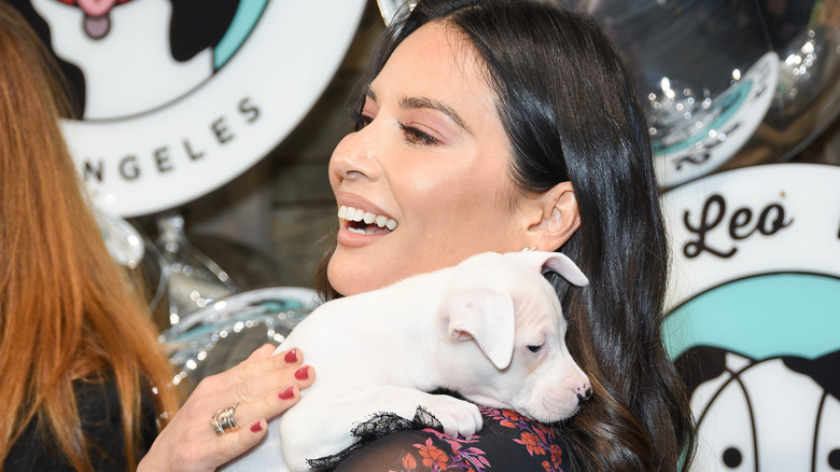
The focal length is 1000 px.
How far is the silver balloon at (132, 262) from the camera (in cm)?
178.8
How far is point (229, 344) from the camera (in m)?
1.54
